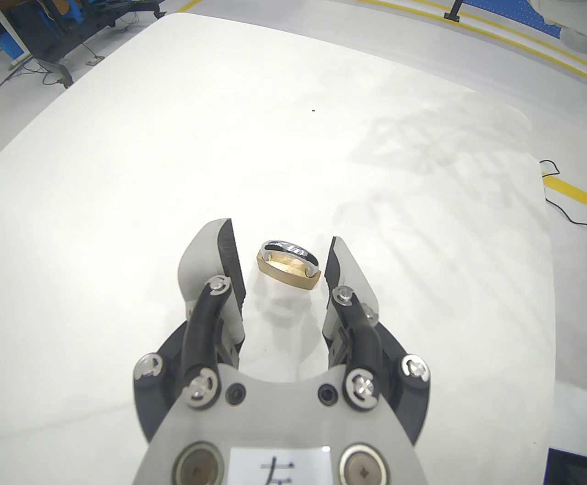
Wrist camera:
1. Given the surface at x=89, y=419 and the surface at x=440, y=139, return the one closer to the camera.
The surface at x=89, y=419, it seems.
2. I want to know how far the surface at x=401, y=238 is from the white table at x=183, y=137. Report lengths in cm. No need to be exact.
~24cm
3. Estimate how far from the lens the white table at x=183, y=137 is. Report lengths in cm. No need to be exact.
The white table at x=183, y=137 sits about 23cm away.
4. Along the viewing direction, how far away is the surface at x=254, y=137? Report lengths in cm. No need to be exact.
23cm, roughly.
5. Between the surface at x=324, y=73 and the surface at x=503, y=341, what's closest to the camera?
It's the surface at x=503, y=341.
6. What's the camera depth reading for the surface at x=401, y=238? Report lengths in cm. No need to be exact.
The surface at x=401, y=238 sits about 19cm away.
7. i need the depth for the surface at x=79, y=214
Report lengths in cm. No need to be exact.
It's 19cm away.
